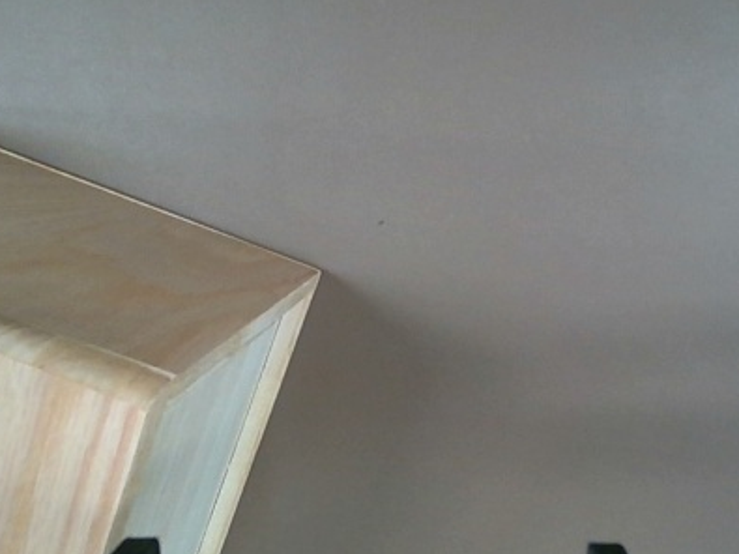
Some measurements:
Need to know the nearer one: the spot at (x=64, y=244) or the spot at (x=571, y=302). Reply in plain English. Answer: The spot at (x=64, y=244) is nearer the lens.
I'm wondering how far the spot at (x=713, y=270) is from the spot at (x=556, y=122). Reply in plain English. Answer: My estimate is 14.8 cm.
which is nearer, the spot at (x=375, y=392) or the spot at (x=173, y=349)
Reply in plain English. Answer: I'd say the spot at (x=173, y=349).
Which is more close to camera, the spot at (x=90, y=442) or the spot at (x=556, y=122)? Reply in plain English. Answer: It's the spot at (x=90, y=442).
Estimate the camera's range to the spot at (x=713, y=270). Reply in plain English. Answer: Roughly 48.9 cm from the viewpoint.
Using depth, how far is the spot at (x=571, y=302) from the spot at (x=90, y=442)? Reply in plain English. Answer: approx 33.8 cm
